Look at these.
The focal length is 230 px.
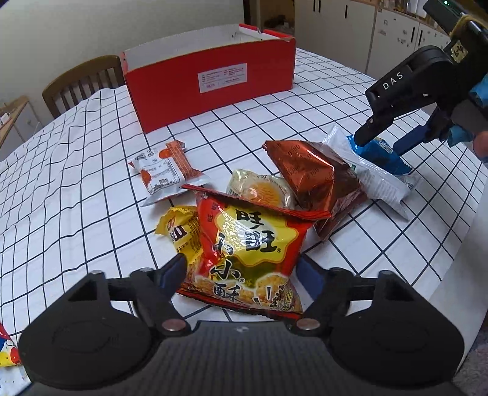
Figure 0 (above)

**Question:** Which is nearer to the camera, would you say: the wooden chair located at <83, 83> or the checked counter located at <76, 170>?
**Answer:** The checked counter.

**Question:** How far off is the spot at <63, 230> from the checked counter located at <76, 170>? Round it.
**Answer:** 0.11m.

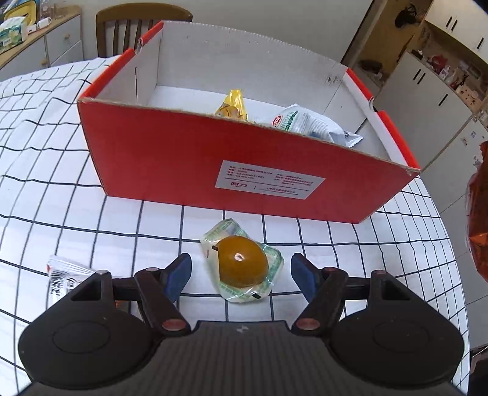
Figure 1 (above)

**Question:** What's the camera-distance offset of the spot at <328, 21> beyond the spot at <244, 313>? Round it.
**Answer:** 0.58m.

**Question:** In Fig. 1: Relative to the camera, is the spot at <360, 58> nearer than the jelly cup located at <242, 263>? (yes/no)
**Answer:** No.

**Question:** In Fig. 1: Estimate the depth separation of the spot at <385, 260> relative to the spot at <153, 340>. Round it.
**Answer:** 0.18m.

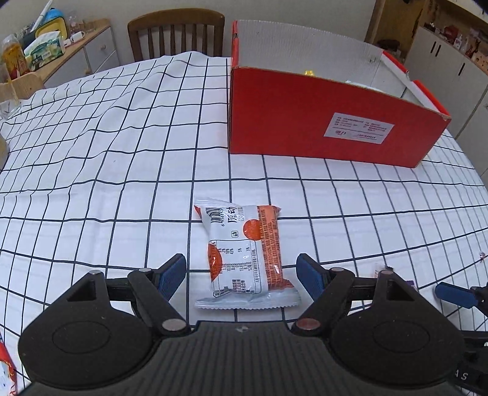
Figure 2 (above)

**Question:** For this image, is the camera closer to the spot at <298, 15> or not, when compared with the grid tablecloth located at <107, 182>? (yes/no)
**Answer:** No.

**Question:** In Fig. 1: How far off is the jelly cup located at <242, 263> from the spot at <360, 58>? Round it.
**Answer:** 3.06m.

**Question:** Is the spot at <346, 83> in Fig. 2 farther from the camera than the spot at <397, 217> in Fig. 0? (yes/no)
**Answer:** No.

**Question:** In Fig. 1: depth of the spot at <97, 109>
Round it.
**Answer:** 0.10m.

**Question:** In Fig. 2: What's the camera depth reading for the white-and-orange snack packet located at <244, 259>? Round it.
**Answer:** 0.16m.

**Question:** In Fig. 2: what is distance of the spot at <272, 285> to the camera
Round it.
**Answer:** 0.15m.

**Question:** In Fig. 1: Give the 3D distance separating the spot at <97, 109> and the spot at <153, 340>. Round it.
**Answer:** 0.12m.

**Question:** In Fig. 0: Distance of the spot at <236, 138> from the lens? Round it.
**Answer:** 0.30m.

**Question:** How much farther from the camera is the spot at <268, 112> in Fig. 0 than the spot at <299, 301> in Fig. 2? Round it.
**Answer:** 0.18m.

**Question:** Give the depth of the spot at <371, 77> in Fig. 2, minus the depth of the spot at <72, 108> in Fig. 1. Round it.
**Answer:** 0.10m.

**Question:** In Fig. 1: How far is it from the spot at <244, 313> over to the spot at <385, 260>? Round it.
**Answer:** 0.18m.

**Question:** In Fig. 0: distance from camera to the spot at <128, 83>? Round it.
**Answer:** 0.24m.

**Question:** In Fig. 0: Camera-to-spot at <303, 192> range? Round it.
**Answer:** 0.19m.

